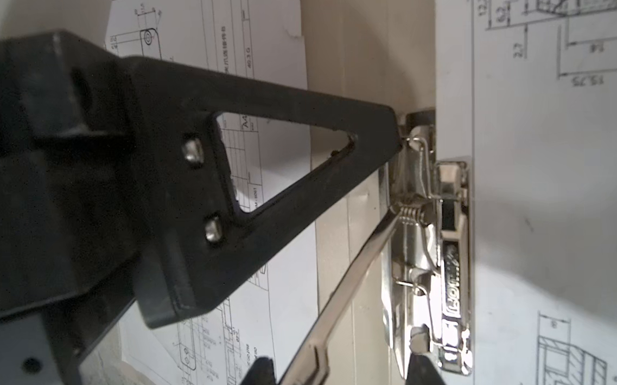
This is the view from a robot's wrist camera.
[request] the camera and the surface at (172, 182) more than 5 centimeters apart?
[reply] yep
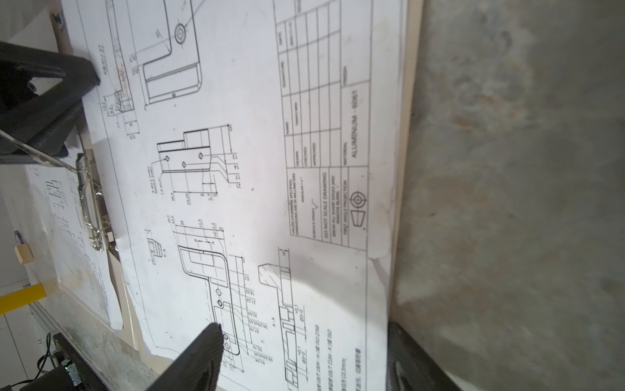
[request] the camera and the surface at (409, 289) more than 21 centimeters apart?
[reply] nope
